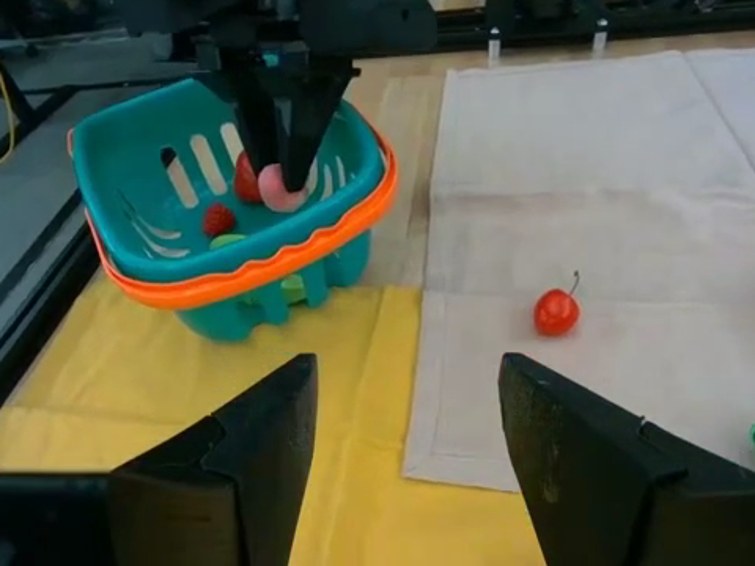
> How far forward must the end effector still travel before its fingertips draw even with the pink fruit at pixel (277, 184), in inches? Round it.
Still 9 in.
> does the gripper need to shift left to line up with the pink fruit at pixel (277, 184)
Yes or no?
yes
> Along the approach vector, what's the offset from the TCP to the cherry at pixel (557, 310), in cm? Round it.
About 16 cm along the axis.
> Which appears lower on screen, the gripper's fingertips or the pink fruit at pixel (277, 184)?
The gripper's fingertips are lower in the shot.
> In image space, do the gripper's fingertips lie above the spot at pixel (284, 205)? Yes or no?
No.
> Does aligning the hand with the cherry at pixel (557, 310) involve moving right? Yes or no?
yes
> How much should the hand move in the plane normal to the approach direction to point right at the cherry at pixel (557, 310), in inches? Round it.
Move 4 in right and 2 in down.
